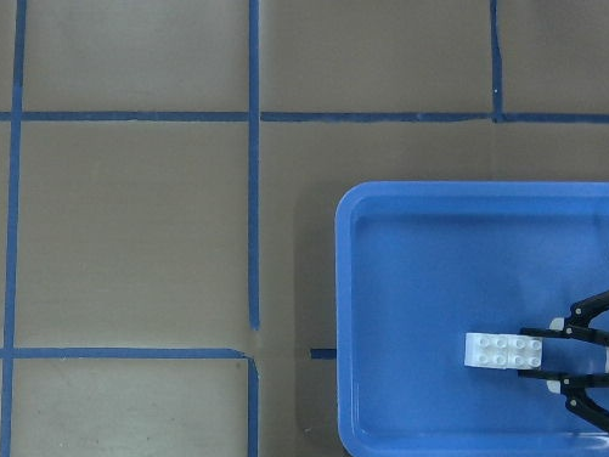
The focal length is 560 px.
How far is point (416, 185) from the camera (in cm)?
52.6
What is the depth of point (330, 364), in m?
0.546
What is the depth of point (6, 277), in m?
0.554
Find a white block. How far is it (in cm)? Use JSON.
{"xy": [488, 351], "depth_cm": 52.7}
